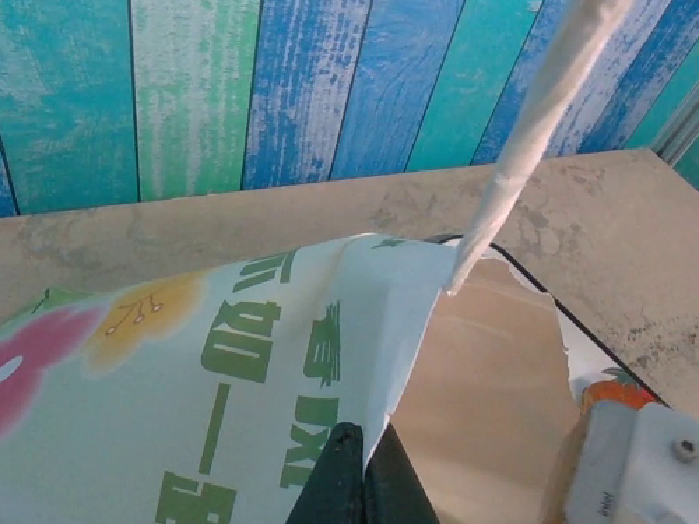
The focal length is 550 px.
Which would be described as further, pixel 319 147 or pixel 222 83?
pixel 319 147

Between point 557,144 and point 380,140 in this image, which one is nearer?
point 380,140

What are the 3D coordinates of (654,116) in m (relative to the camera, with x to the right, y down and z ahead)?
(0.431, -0.205, 0.756)

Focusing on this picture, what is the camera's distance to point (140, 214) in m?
0.46

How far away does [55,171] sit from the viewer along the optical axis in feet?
1.44

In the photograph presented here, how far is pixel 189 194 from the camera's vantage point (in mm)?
513

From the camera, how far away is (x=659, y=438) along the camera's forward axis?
12.8 centimetres

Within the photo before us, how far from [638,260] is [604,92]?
226 mm

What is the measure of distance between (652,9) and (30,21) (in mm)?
610

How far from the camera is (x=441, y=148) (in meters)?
0.62

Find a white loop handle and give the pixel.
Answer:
(538, 108)

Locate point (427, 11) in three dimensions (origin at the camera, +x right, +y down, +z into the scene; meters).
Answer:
(0.069, -0.222, 0.481)

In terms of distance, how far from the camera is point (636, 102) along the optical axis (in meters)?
0.72

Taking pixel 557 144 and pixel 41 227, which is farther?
pixel 557 144

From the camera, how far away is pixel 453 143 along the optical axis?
61.9 cm

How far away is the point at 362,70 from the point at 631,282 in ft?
1.14

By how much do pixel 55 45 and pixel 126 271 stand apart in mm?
166

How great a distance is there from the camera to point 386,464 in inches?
2.93
